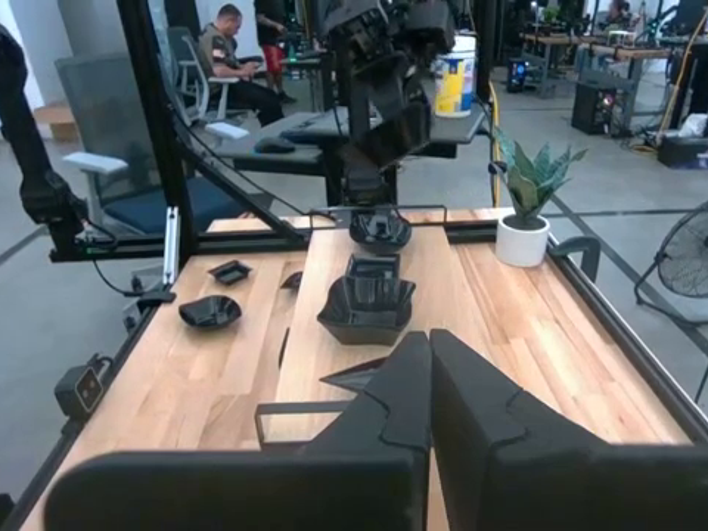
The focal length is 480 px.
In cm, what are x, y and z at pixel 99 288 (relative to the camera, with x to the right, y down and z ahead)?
(-128.9, 11.7, 250.8)

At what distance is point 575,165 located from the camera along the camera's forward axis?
401.3 centimetres

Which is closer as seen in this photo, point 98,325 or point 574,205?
point 98,325

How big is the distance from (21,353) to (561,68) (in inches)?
242.39

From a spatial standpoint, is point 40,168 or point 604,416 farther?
point 40,168

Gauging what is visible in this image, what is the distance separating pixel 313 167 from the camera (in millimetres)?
1352

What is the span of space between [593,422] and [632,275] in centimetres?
221.1

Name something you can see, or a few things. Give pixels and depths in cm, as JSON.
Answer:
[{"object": "green plant", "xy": [534, 180], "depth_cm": 80.8}]

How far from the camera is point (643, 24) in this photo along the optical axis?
14.229 feet

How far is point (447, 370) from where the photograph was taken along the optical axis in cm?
8.2

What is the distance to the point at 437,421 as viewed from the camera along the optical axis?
8.7 centimetres

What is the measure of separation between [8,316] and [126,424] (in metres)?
2.19

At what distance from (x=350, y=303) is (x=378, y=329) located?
46 millimetres

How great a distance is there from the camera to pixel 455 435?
78mm

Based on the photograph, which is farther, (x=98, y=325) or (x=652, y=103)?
(x=652, y=103)

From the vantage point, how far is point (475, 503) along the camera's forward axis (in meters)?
0.07

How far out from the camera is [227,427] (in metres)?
0.59

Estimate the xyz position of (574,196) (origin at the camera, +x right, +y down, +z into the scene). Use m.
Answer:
(1.616, -0.501, 3.389)
